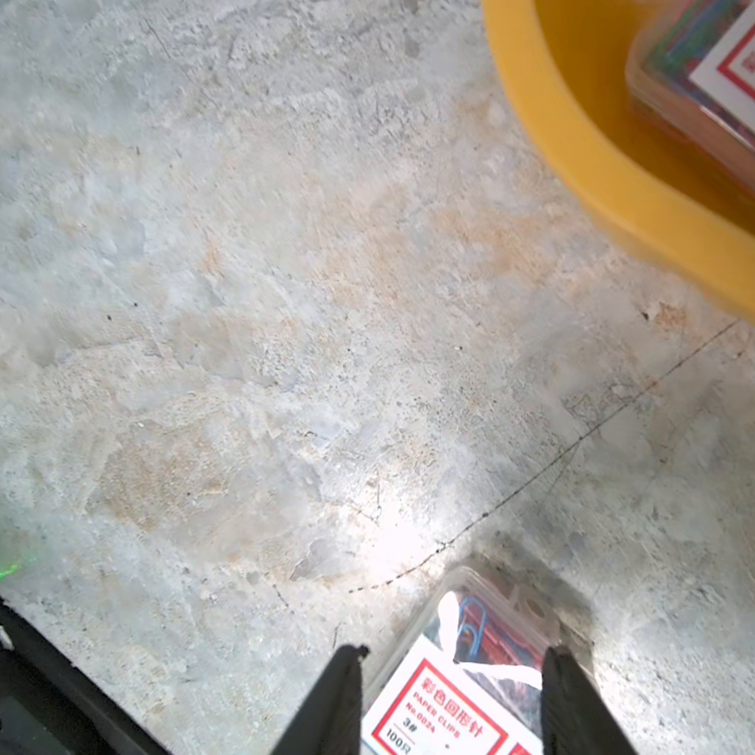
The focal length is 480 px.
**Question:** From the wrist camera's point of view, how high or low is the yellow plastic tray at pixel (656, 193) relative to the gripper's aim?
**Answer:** 82 millimeters up.

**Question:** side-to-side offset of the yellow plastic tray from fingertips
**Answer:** 33 millimeters to the right.

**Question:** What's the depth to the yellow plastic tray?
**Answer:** About 75 millimeters.

